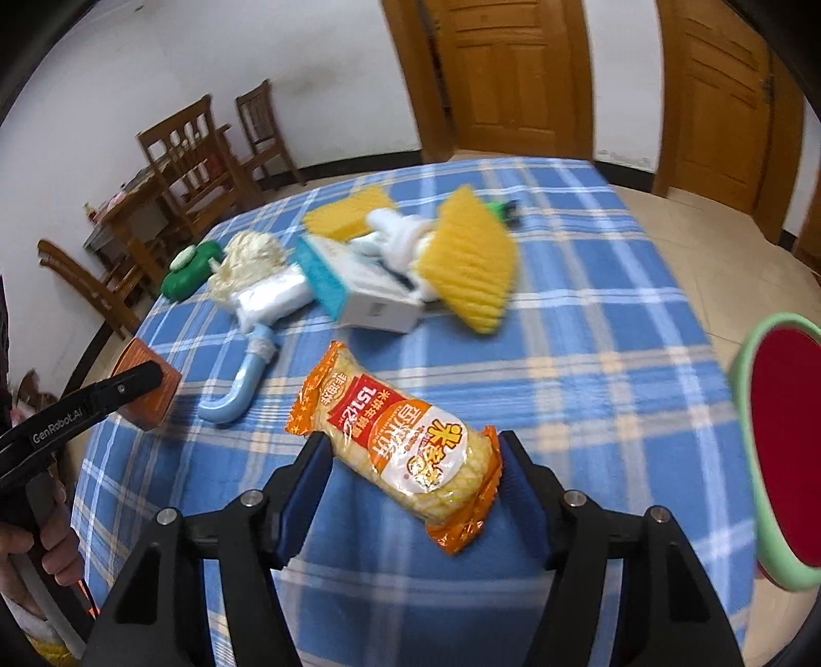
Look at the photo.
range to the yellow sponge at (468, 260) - 5.9 inches
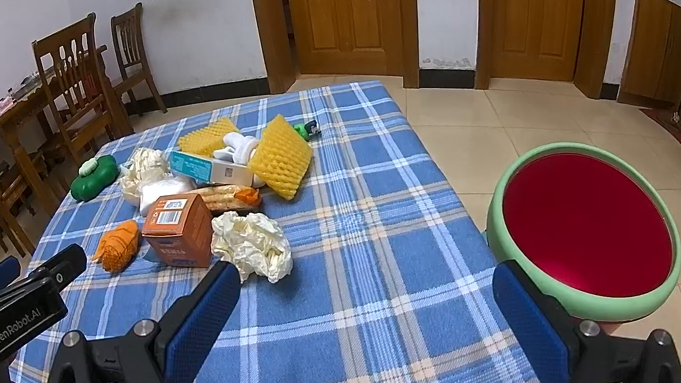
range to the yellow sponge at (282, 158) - 10.8 inches
